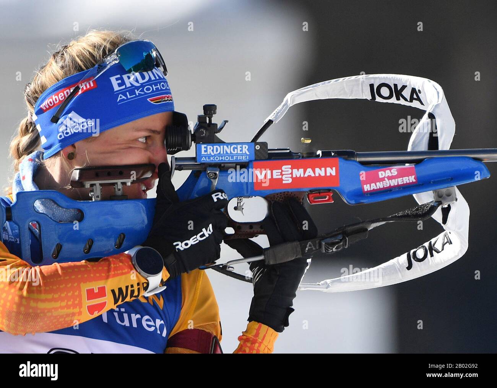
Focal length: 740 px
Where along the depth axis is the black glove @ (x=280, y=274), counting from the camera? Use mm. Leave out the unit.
1066
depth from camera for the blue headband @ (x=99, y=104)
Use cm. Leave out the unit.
99.8
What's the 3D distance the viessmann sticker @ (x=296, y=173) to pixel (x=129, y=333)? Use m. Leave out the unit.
0.318
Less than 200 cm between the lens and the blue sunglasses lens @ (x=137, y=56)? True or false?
True.
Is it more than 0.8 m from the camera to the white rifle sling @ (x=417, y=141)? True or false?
True.
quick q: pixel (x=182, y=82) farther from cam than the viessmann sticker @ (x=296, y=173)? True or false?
True.
